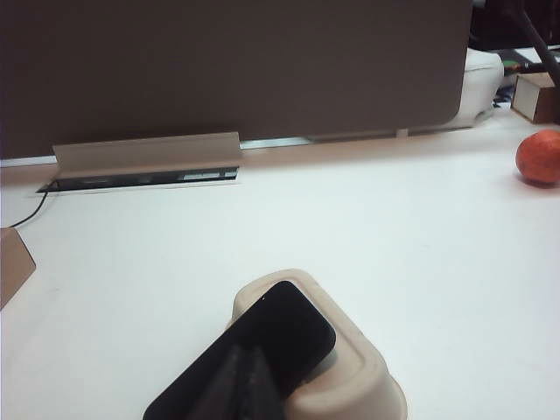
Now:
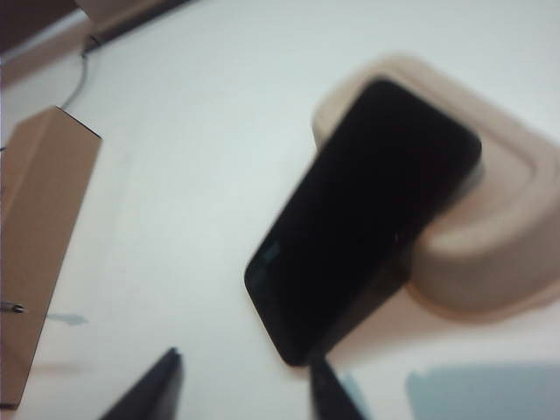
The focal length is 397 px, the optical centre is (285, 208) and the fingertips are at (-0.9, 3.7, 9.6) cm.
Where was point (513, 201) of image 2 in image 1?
[349, 381]
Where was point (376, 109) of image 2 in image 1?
[280, 298]
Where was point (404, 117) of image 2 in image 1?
[295, 307]
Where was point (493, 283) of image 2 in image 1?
out of view
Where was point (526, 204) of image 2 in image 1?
[356, 383]
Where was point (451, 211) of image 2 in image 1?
[312, 381]
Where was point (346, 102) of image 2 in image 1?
[260, 290]
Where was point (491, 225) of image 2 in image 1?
[335, 394]
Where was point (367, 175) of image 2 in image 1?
[265, 342]
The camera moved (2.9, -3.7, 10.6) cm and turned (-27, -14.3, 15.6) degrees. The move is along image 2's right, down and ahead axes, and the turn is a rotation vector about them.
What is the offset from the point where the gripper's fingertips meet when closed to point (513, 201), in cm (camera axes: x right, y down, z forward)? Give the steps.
Match in image 1: (349, 381)
Lens distortion: small
Without the rotation = (349, 381) rotated by (27, 14.3, -15.6) degrees = (469, 154)
Disparity in y = 154 - 201 = -47 px
Pixels from centre = 154 - 208 = -54 px
Depth = (focal length * move down - pixels from centre * move ahead) / disparity = (397 * (-3.7) - (-54) * 10.6) / (-47) = (-1468.9 - (-572.4)) / (-47) = -896.5 / (-47) = 19.1 cm
Right of the camera = (x - centre x) * depth / focal length = (513 - 285) * 19.1 / 397 = 11.0 cm
Down from the camera = (y - centre y) * depth / focal length = (201 - 208) * 19.1 / 397 = -0.3 cm
From the fingertips = (right, down, depth) - fingertips = (11.0, -0.3, 19.1) - (-0.9, 3.7, 9.6) = (11.9, -4.0, 9.5) cm
Between the fingers? no
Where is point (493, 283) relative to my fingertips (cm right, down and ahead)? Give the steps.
Match in image 1: out of view, so can't triangulate
Estimated depth ≈ 19.9 cm
Right of the camera = (x - centre x) * depth / focal length = (493 - 285) * 19.9 / 397 = 10.4 cm
Down from the camera = (y - centre y) * depth / focal length = (283 - 208) * 19.9 / 397 = 3.8 cm
From the fingertips = (right, down, depth) - fingertips = (10.4, 3.8, 19.9) - (-0.9, 3.7, 9.6) = (11.3, 0.1, 10.3) cm
Between the fingers? no
